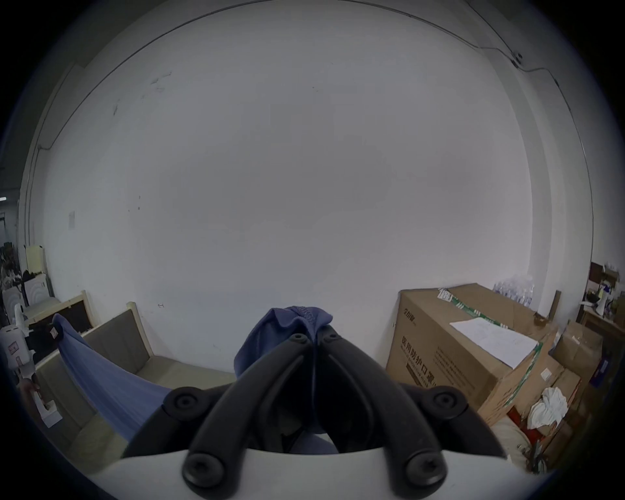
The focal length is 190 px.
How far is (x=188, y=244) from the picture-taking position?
0.735 m

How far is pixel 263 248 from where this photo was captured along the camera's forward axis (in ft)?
2.444

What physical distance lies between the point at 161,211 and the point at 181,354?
0.844m

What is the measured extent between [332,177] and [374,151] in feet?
0.731

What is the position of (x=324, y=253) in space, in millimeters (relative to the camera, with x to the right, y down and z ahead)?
(48, 11, 752)

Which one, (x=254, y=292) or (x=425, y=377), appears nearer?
(x=425, y=377)

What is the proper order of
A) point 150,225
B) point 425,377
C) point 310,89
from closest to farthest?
point 425,377, point 310,89, point 150,225

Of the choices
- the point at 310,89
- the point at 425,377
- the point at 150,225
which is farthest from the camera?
the point at 150,225

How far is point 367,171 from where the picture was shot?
0.701 m

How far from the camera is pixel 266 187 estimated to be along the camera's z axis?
0.707 metres

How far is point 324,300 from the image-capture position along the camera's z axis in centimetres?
78.6

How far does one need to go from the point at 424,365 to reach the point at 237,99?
54.63 inches

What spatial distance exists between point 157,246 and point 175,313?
0.371 meters

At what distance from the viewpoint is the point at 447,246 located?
0.755 meters

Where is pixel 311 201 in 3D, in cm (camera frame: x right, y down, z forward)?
(-0.6, -19.6, 71.9)

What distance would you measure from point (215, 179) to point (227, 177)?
61 mm

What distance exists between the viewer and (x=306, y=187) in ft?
2.328

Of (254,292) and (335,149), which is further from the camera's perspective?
(254,292)

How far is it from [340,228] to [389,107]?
64.2 centimetres

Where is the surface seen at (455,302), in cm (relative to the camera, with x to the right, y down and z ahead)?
(63.8, 23.1, 64.1)

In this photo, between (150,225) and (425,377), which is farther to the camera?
(150,225)

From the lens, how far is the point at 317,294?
0.780 meters

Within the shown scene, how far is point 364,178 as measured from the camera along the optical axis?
0.706 metres
